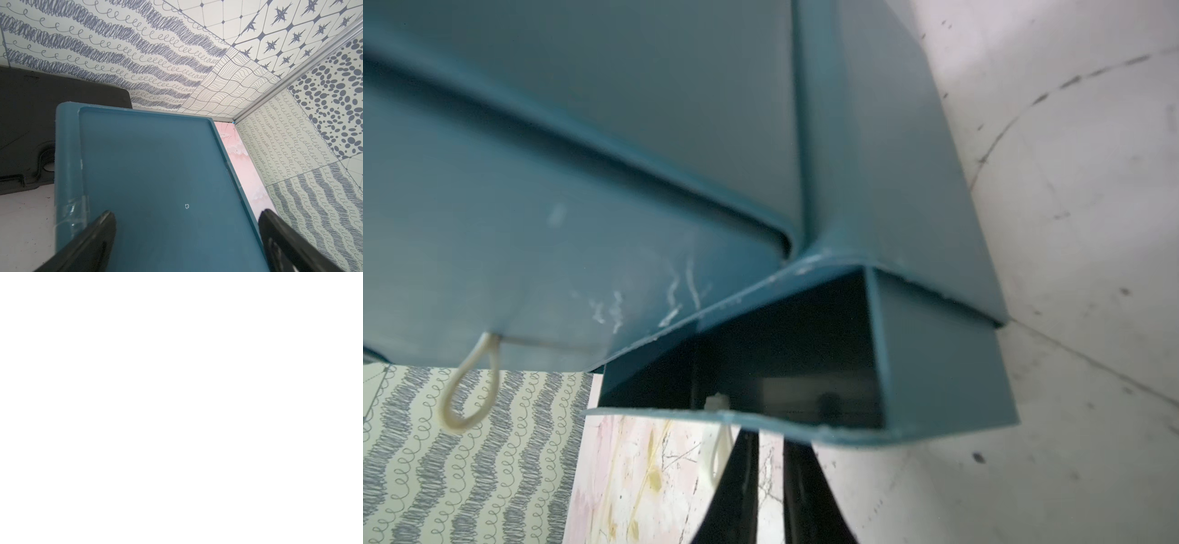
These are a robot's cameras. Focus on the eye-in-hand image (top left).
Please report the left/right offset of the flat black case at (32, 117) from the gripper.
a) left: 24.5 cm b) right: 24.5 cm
a
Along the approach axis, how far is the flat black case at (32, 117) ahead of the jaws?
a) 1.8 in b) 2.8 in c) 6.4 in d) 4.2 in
c
